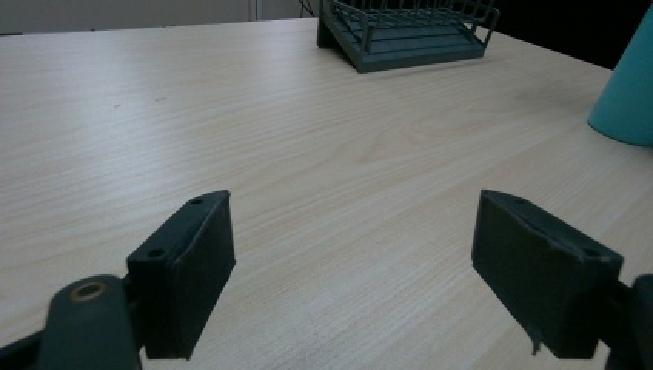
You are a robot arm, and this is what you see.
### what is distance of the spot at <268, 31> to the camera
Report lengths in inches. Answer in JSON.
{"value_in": 18.5}

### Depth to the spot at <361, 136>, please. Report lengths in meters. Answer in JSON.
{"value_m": 0.274}

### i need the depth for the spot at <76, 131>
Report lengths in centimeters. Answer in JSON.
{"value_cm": 23.2}

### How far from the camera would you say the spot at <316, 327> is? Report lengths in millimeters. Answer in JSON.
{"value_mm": 144}

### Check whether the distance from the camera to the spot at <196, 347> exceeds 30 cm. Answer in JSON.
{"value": false}

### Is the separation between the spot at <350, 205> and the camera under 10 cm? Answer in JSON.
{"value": false}

